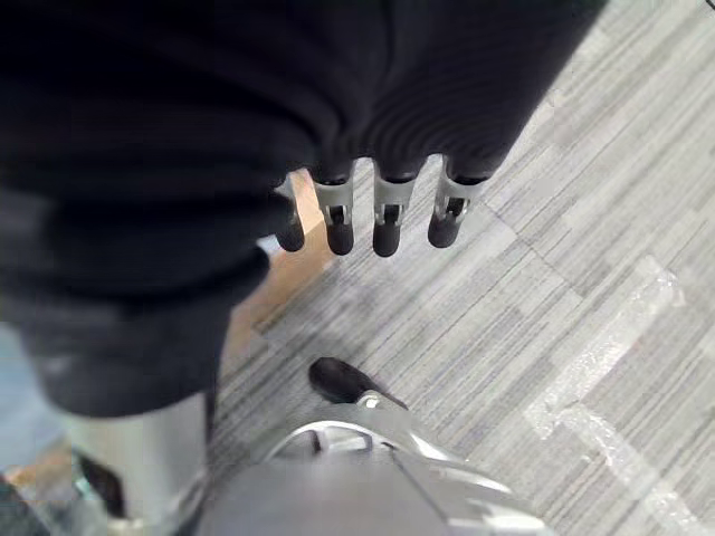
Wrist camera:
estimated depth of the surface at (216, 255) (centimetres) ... 6.1
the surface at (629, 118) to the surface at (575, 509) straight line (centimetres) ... 71.4
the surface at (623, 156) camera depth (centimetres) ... 66.4
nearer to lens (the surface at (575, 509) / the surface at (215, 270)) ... surface at (215, 270)
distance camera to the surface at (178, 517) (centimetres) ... 12.5
